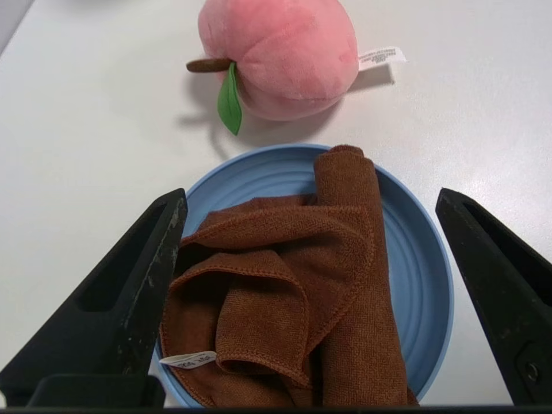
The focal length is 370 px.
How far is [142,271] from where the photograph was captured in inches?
3.40

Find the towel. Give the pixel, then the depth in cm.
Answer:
(287, 276), 21.5 cm

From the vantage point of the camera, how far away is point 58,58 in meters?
0.374

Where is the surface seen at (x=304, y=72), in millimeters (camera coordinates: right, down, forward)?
(19, -87, 240)

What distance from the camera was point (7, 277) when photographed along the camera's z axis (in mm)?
302

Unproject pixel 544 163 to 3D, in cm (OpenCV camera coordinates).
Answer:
(19.7, -3.2, 26.7)

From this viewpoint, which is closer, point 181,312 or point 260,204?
point 181,312

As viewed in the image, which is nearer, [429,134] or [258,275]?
[258,275]

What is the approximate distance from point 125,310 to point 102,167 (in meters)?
0.281

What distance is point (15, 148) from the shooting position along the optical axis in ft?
1.131

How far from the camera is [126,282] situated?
83mm

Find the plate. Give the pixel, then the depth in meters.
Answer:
(414, 258), 0.246 meters

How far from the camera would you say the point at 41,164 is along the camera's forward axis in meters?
0.334

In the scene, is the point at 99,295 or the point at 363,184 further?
the point at 363,184

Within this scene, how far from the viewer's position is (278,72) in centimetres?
23.7

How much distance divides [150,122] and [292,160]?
0.139 metres

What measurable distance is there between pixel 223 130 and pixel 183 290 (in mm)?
141

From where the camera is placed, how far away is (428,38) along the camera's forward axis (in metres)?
0.316

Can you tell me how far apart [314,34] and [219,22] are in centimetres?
6.3
